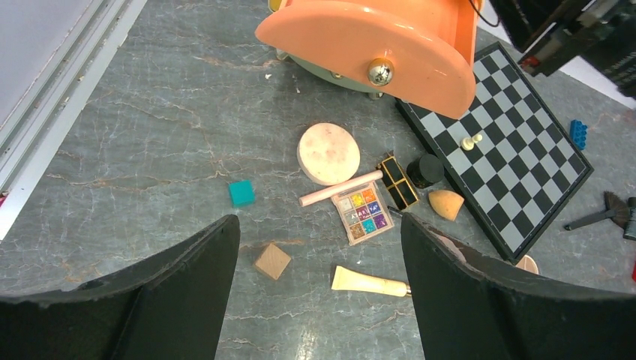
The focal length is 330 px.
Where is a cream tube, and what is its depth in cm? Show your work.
Position in the image: (349, 280)
Edge pixels: (333, 277), (405, 295)
Size in the image = sqrt((405 - 333)^2 + (295 - 277)^2) = 74 px
Physical size ≈ 9.8 cm
Distance from the camera = focal length * physical size / size in the image = 330 * 9.8 / 74 = 43.7 cm
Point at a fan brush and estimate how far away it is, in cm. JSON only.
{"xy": [616, 210], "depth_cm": 63.2}
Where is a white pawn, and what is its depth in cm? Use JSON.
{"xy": [469, 142], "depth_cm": 51.7}
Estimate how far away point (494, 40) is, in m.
0.68
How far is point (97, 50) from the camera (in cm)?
40.4
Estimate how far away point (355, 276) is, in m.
0.40
